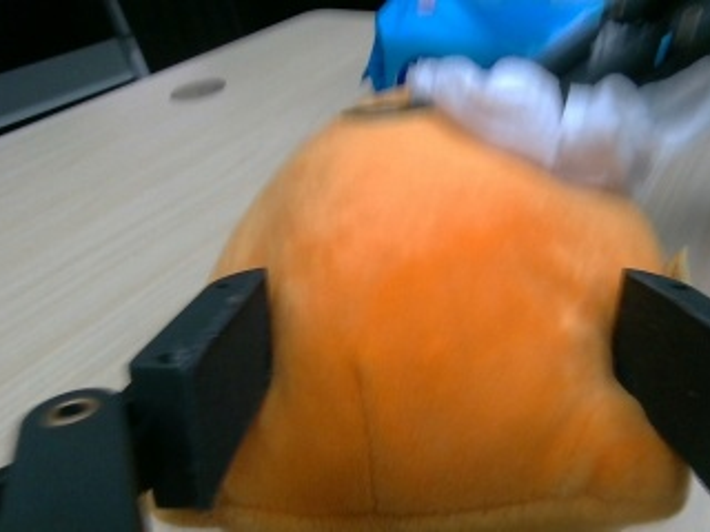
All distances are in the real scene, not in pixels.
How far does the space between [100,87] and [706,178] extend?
2.08m

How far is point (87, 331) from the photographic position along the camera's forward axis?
0.732ft

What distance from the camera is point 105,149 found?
0.37 m

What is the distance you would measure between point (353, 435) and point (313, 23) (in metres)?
0.59

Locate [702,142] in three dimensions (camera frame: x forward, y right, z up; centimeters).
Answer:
(26.5, 20.5, 7.3)

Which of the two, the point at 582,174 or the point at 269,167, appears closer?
the point at 582,174

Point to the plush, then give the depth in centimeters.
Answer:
[440, 333], 8.0 centimeters

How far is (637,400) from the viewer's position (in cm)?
8.0

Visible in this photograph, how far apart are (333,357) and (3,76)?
2065 millimetres

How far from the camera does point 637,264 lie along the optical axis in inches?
3.59

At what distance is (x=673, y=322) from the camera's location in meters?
0.07

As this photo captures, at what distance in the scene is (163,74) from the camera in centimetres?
49.9

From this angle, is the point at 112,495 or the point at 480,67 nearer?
the point at 112,495

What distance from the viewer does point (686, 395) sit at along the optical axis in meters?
0.07

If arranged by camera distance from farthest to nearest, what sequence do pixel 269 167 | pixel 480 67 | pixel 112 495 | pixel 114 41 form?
pixel 114 41 → pixel 269 167 → pixel 480 67 → pixel 112 495

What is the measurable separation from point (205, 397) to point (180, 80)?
18.79 inches

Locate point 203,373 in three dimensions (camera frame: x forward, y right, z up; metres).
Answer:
(0.064, -0.019, -0.014)

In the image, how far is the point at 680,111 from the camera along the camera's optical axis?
0.373ft
